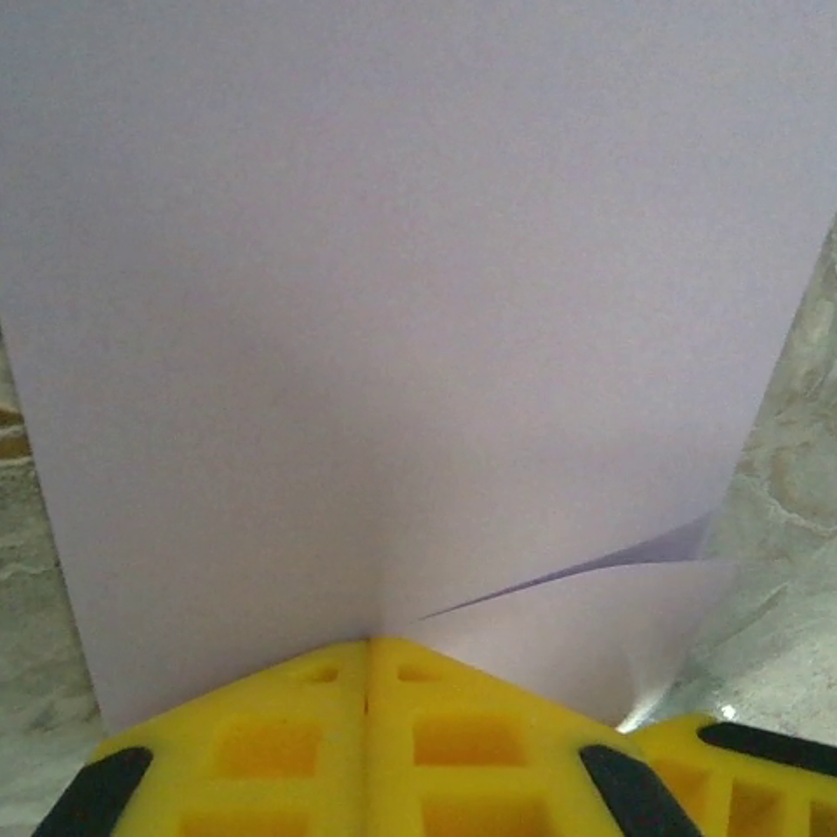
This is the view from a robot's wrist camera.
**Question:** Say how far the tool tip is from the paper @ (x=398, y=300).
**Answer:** The straight-line distance between the gripper tips and the paper @ (x=398, y=300) is 5.2 cm.

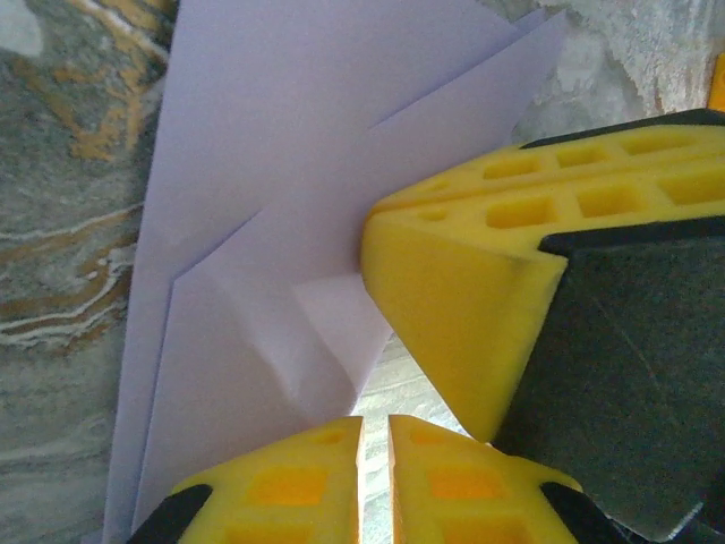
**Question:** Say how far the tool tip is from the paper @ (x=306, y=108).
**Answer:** The straight-line distance between the gripper tips and the paper @ (x=306, y=108) is 6.6 cm.

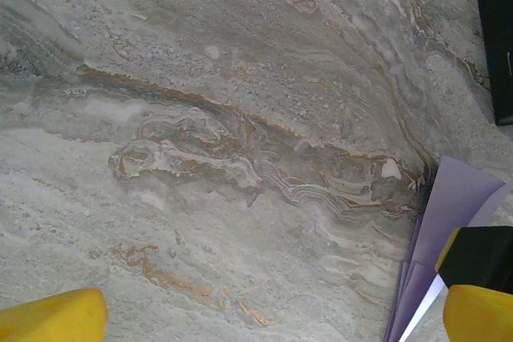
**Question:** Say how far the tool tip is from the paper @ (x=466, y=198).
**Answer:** The straight-line distance between the gripper tips and the paper @ (x=466, y=198) is 28.6 cm.

